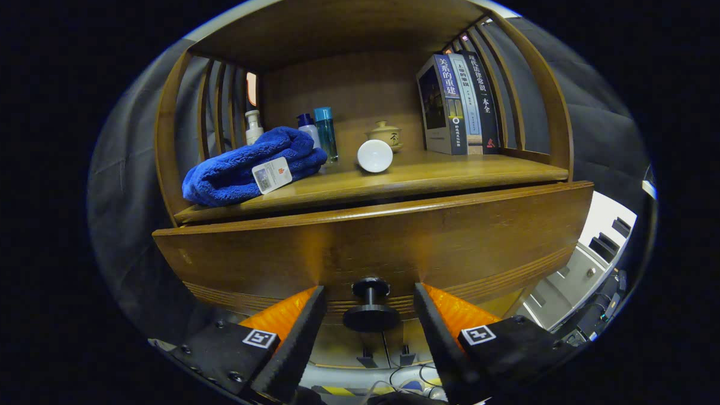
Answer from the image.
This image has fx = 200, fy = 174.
Does point [346, 241] lie beyond 30 cm of the camera? Answer: no
How much distance lies between the countertop at [436, 174] and the folded blue towel at [249, 162], point to point? Answer in a sentence. Answer: They're about 19.4 cm apart.
farther from camera: the small lidded pot at [386, 135] or the folded blue towel at [249, 162]? Answer in a sentence. Answer: My answer is the small lidded pot.
